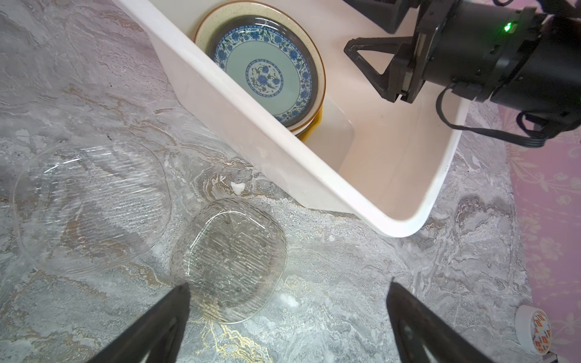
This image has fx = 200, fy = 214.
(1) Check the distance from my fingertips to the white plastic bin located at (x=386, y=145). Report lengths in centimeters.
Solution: 26.5 cm
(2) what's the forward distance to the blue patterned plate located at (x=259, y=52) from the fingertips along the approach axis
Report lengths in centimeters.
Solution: 27.6 cm
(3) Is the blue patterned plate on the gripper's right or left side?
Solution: Left
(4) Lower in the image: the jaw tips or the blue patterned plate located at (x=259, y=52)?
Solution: The jaw tips
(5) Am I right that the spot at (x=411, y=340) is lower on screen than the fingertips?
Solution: Yes
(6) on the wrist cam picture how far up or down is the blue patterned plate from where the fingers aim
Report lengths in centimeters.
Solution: Up by 10.7 cm
